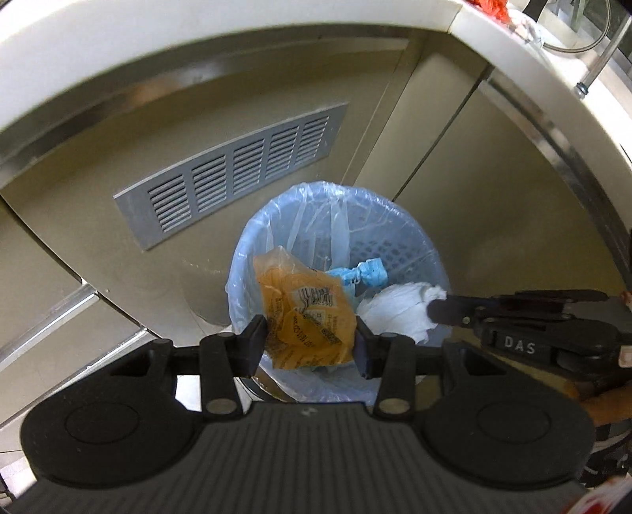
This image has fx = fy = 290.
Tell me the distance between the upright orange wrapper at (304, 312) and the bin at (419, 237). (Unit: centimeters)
24.7

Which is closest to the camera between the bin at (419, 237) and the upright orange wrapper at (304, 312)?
upright orange wrapper

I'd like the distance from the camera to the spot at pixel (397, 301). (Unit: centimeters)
22.4

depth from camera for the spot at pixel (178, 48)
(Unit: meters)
0.104

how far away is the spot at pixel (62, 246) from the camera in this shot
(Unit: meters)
0.152

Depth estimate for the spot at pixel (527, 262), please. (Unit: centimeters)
28.0

